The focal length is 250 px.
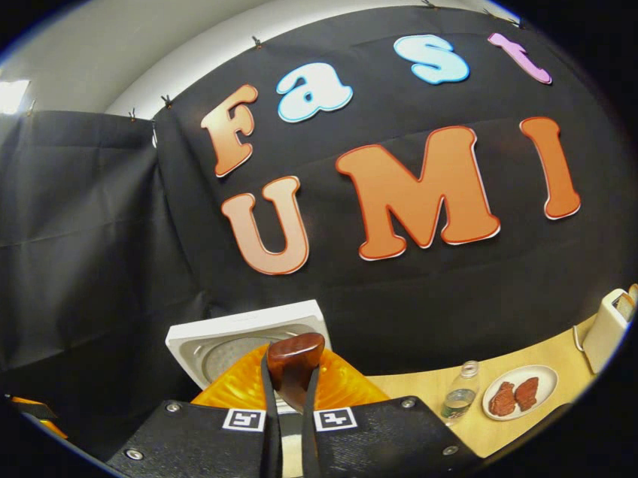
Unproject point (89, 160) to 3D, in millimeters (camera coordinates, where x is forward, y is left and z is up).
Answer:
(556, 857, 346)

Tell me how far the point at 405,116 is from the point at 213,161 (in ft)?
2.15

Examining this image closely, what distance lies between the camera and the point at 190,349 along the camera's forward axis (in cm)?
26.0

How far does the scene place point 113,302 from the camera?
56.5 centimetres

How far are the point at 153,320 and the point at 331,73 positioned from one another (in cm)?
111.5

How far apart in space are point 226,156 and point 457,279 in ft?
2.70

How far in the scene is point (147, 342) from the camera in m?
0.62

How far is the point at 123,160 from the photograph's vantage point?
0.71 metres

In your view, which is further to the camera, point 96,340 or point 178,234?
point 178,234

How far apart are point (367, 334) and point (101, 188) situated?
1086mm

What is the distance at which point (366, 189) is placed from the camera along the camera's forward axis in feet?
1.94

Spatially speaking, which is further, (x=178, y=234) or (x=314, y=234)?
(x=178, y=234)

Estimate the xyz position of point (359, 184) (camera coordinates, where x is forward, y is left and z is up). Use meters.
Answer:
(0.597, -0.104, 0.155)

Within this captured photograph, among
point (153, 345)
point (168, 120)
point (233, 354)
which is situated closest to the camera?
point (233, 354)

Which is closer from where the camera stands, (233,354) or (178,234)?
(233,354)

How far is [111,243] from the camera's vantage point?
619mm

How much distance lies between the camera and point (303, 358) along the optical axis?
9.8 cm

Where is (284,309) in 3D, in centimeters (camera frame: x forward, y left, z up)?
(30.8, 4.5, -10.6)

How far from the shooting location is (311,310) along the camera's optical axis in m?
0.29

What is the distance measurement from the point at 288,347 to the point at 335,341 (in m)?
0.68

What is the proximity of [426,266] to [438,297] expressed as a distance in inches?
4.08

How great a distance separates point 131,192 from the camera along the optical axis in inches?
28.82

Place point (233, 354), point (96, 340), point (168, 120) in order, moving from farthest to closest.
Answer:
point (168, 120), point (96, 340), point (233, 354)
